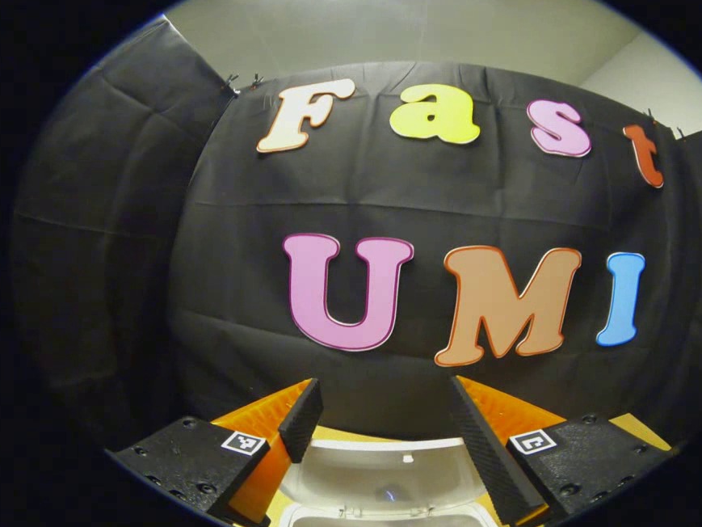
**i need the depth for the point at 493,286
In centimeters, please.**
45.6

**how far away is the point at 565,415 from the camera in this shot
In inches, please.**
15.8

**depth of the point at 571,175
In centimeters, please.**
40.6

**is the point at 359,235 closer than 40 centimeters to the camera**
no

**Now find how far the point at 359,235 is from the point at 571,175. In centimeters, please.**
54.9

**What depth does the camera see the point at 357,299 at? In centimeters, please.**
54.9

